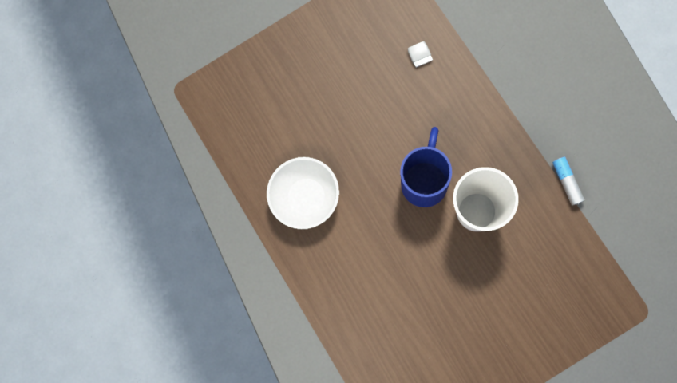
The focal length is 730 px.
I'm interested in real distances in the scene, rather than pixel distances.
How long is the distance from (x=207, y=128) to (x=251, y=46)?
137 mm

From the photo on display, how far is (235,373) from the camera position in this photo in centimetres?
182.3

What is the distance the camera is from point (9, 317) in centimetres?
190.1

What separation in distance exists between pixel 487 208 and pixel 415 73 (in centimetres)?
22.0

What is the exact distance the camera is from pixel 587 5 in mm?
1037

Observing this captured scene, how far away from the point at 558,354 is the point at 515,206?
0.738 feet

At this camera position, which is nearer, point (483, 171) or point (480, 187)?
point (483, 171)

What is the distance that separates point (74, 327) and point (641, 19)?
1.664 m

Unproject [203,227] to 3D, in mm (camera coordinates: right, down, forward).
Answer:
(-352, 94, 1893)

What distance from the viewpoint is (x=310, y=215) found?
1017 mm

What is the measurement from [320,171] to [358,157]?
0.060 m

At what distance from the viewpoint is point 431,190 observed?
1.010m

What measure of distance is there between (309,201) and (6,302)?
1.244 meters

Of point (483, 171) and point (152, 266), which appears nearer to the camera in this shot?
point (483, 171)

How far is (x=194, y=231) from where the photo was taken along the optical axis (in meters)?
1.893

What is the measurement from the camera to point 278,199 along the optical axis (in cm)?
101.5

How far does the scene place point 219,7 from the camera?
108.9 centimetres

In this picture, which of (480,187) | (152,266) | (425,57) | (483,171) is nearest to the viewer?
(483,171)

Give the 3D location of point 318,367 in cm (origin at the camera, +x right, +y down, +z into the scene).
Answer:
(-2.8, 23.9, 98.8)

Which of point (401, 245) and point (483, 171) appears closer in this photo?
point (483, 171)

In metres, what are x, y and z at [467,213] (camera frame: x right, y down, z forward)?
(0.177, 0.030, 1.000)

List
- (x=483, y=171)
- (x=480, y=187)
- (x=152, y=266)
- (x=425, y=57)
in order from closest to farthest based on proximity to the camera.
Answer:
(x=483, y=171), (x=480, y=187), (x=425, y=57), (x=152, y=266)

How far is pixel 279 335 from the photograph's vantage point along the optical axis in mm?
1000
